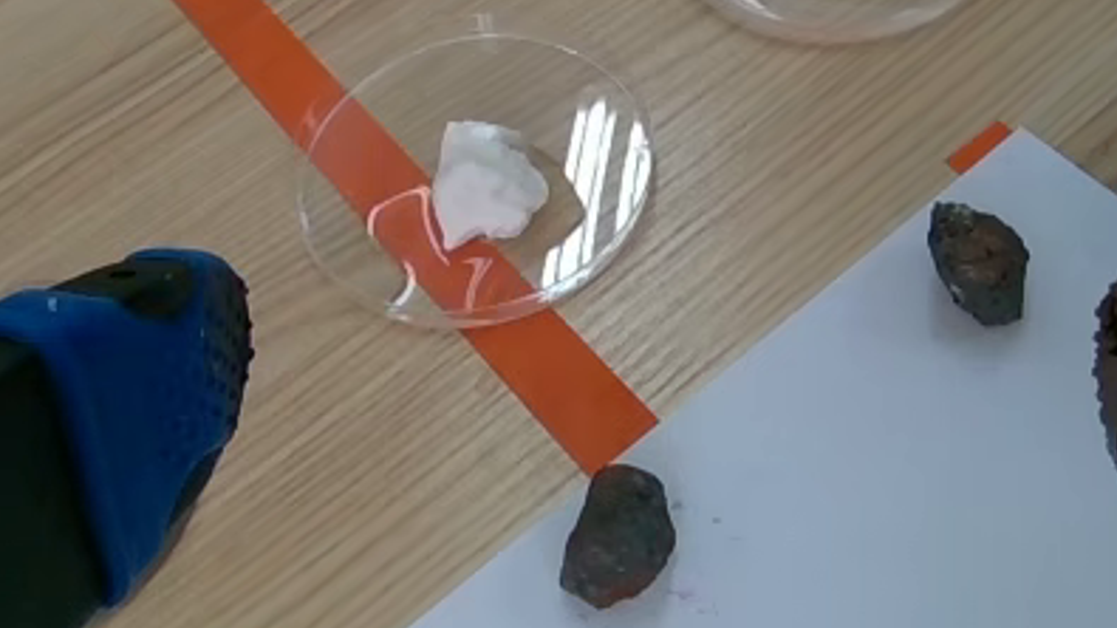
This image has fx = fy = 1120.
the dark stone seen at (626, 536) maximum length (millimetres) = 28
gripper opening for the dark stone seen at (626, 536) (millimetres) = 19
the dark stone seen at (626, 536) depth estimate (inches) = 8
